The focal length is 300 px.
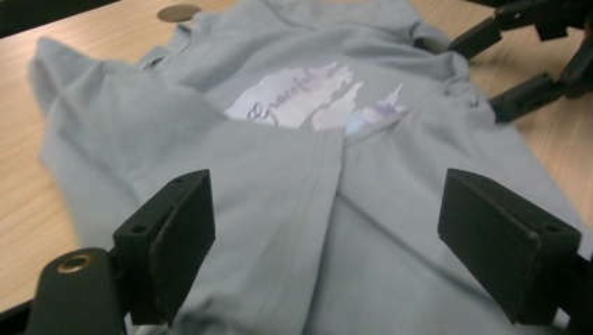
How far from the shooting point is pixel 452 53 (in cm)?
25.0

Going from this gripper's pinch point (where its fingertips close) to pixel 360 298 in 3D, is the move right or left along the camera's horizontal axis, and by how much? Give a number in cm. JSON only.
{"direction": "right", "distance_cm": 2.0}

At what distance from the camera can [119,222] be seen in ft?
0.547

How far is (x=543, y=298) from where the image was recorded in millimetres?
62

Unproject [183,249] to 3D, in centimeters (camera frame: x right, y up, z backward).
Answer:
(-2.6, -1.9, -7.1)

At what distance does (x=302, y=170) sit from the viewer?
0.631 feet

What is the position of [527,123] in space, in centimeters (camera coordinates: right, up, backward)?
(17.4, 3.3, -22.6)

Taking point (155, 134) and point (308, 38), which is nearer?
point (155, 134)

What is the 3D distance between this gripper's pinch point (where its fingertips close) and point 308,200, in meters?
0.057

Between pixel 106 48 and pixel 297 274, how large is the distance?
293 millimetres

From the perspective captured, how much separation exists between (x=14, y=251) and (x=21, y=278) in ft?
0.059

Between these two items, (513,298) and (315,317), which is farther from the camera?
(315,317)

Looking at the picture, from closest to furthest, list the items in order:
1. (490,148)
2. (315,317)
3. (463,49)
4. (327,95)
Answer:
(315,317)
(490,148)
(327,95)
(463,49)

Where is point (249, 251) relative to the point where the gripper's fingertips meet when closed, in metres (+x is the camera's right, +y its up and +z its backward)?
(-0.031, -0.032, -0.027)

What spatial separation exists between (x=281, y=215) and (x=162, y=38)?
254 millimetres

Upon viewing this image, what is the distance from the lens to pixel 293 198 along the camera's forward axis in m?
0.168

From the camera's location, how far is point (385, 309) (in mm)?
139

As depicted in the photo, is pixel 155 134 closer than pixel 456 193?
No

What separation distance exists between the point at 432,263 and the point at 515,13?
22.5cm

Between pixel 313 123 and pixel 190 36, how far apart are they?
16.0 centimetres

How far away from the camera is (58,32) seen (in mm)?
313

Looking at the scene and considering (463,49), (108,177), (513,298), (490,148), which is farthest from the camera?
(463,49)

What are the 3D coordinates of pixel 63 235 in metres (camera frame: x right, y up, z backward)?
(-0.126, -0.037, -0.163)

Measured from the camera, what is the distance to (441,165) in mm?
196

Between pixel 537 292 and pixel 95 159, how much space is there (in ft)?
0.731

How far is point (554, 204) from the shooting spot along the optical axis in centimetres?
17.7

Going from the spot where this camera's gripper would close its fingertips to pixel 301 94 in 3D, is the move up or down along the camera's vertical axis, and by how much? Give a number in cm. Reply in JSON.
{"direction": "up", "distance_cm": 6.7}
